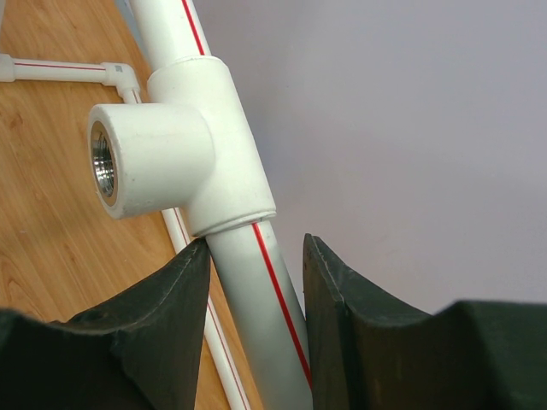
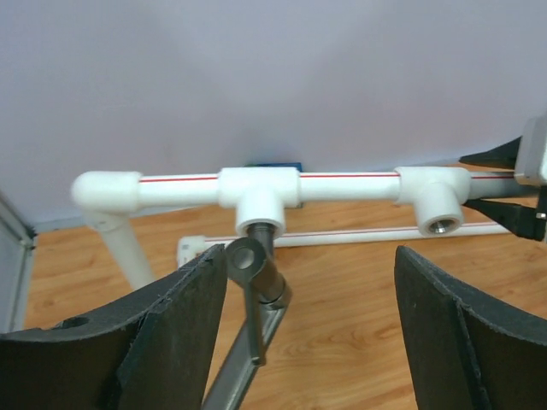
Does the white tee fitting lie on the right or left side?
right
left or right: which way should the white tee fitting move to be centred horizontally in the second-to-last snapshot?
right
